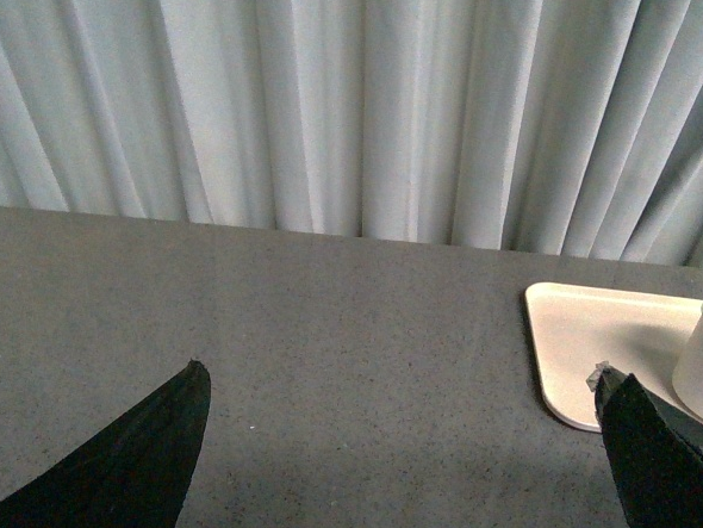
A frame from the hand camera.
Query: What is the depth value of the spot at pixel [642, 246] in millimeters? No need to be exact.
Result: Around 654 mm.
Query: Estimate the camera's range to the spot at pixel [187, 432]. I need it in millimeters. No need to be exact.
Result: Around 88 mm.
Query: Compared with the spot at pixel [533, 365], is the spot at pixel [661, 107] farther from the camera? Reply YES or NO.
Result: YES.
Query: For the log: distance between the spot at pixel [533, 365] and the spot at pixel [240, 483] in millimeters? No need to be exact.
Result: Around 292 mm.
Query: the depth at the spot at pixel [414, 410] in millimeters? No need to be exact.
Result: Around 406 mm.
Query: I wonder if the spot at pixel [546, 167] is further away from the camera than the spot at pixel [240, 483]. Reply YES or NO.
Result: YES.
Query: how far is it the spot at pixel [642, 246] to the spot at pixel [661, 107]
I need it in millimeters. No need to be exact.
Result: Around 196 mm.
